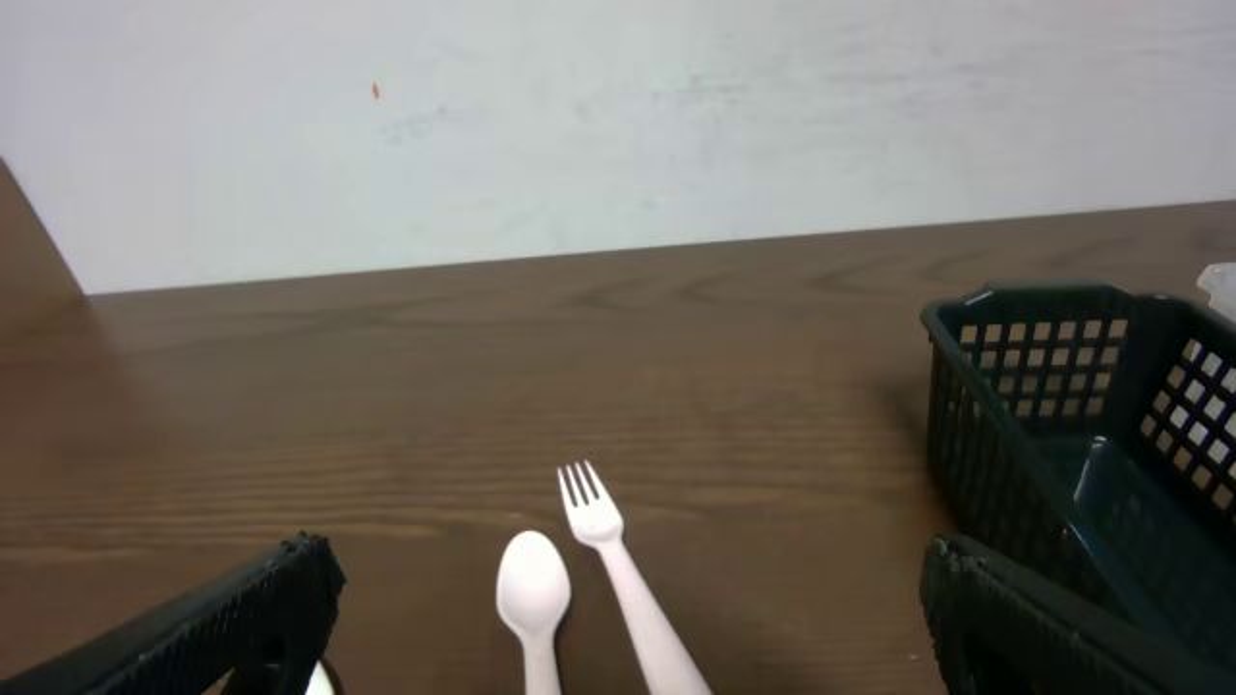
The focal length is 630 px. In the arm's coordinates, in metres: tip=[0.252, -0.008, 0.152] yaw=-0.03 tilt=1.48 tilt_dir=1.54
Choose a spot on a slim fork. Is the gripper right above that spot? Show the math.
Slim fork: pixel (603, 522)
Going straight down, the gripper lands: below the picture
Error right in the picture ≈ -0.020 m
Error up in the picture ≈ 0.159 m
Picture right, in the arm's axes = (cos(yaw), sin(yaw)) = (cos(-0.03), sin(-0.03)) = (1.000, -0.030)
Picture up, in the arm's axes = (-sin(yaw), cos(yaw)) = (0.030, 1.000)
Move = error right × picture right + error up × picture up = -0.020 × (1.000, -0.030) + 0.159 × (0.030, 1.000) = (-0.015, 0.160) m
New position = tip + move = (0.252, -0.008) + (-0.015, 0.160) = (0.237, 0.152) m
Length of the move = √((-0.015)² + 0.160²) = 0.161 m
Lined up (within 0.02 m)? 0.161 ≥ 0.02, so no
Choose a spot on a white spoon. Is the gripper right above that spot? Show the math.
White spoon: pixel (533, 585)
Going straight down, the gripper lands: below the picture
Error right in the picture ≈ -0.051 m
Error up in the picture ≈ 0.122 m
Picture right, in the arm's axes = (cos(yaw), sin(yaw)) = (cos(-0.03), sin(-0.03)) = (1.000, -0.030)
Picture up, in the arm's axes = (-sin(yaw), cos(yaw)) = (0.030, 1.000)
Move = error right × picture right + error up × picture up = -0.051 × (1.000, -0.030) + 0.122 × (0.030, 1.000) = (-0.047, 0.124) m
New position = tip + move = (0.252, -0.008) + (-0.047, 0.124) = (0.205, 0.116) m
Length of the move = √((-0.047)² + 0.124²) = 0.133 m
Lined up (within 0.02 m)? 0.133 ≥ 0.02, so no
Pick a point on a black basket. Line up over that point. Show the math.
Black basket: pixel (1084, 427)
Going straight down, the gripper lands: below the picture
Error right in the picture ≈ 0.237 m
Error up in the picture ≈ 0.198 m
Picture right, in the arm's axes = (cos(yaw), sin(yaw)) = (cos(-0.03), sin(-0.03)) = (1.000, -0.030)
Picture up, in the arm's axes = (-sin(yaw), cos(yaw)) = (0.030, 1.000)
Move = error right × picture right + error up × picture up = 0.237 × (1.000, -0.030) + 0.198 × (0.030, 1.000) = (0.243, 0.191) m
New position = tip + move = (0.252, -0.008) + (0.243, 0.191) = (0.495, 0.183) m
Length of the move = √(0.243² + 0.191²) = 0.309 m
Lined up before moving (within 0.02 m)? 0.309 ≥ 0.02, so no
